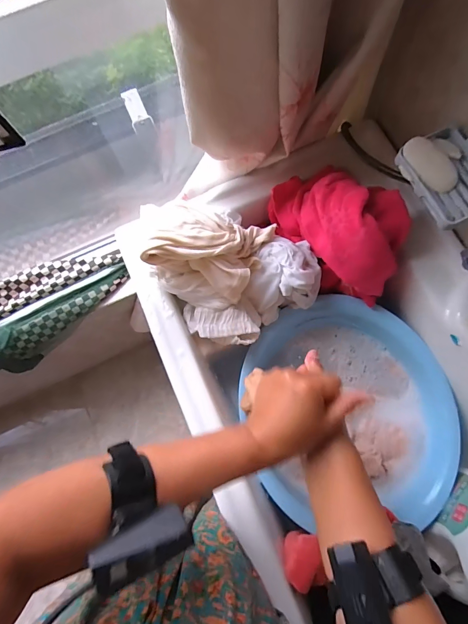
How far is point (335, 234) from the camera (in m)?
0.473
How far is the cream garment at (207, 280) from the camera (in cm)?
50.8
